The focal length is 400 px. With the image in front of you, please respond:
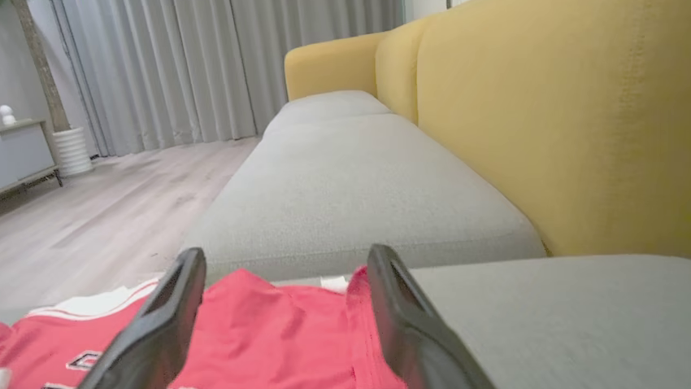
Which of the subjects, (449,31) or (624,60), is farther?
(449,31)

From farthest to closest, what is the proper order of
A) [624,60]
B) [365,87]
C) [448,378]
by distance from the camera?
[365,87] → [624,60] → [448,378]

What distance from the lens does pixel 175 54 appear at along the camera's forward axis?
3.425 m

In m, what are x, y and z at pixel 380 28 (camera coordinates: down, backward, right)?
(-1.351, -3.479, 0.273)

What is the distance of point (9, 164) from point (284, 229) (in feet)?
8.318

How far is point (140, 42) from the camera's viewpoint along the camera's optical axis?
3378 mm

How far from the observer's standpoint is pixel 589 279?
38.7 cm

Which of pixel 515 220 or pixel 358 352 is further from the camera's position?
pixel 515 220

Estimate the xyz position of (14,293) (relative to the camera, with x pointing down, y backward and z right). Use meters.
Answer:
(0.338, -1.195, -1.143)

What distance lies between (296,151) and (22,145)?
2343 mm

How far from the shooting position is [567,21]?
1.864ft

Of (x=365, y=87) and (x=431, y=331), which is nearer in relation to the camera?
(x=431, y=331)

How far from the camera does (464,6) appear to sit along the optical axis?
113.7 centimetres

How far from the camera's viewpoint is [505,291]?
36.9 centimetres

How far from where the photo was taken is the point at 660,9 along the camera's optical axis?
1.522ft

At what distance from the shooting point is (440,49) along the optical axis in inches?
47.73

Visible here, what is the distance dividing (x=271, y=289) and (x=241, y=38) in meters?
3.472

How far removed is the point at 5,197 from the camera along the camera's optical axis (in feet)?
8.302

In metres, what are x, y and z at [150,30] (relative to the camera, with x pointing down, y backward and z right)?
(-1.427, -3.351, -1.680)

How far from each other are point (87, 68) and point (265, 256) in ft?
12.509

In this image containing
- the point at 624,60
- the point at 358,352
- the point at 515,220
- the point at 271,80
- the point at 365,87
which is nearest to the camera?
the point at 358,352

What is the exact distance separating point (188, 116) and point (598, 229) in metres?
3.618

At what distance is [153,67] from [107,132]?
790 mm
